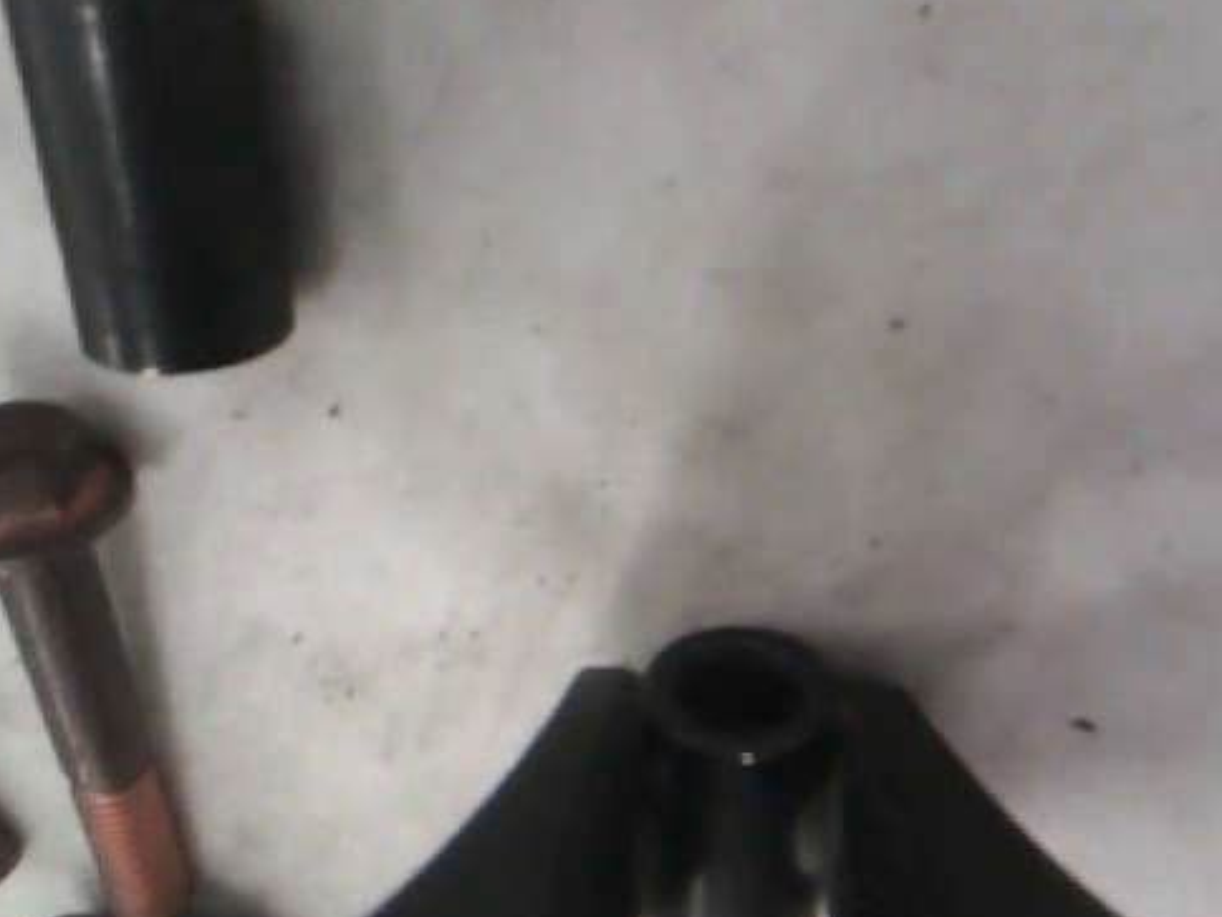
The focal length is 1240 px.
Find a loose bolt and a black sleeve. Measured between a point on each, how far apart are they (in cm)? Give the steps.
Loose bolt: pixel (74, 645), depth ~ 13.5 cm
Black sleeve: pixel (735, 872), depth ~ 10.9 cm
Difference in the image plane ~ 7.3 cm
Depth difference = 13.5 - 10.9 = 2.6 cm
Total distance = sqrt(difference in the image plane**2 + depth difference**2) = sqrt(7.3**2 + 2.6**2) = 7.7 cm
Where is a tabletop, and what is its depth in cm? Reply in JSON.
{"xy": [1200, 246], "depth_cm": 9.4}
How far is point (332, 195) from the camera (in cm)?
11.3
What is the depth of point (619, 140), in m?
0.103
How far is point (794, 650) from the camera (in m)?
0.115
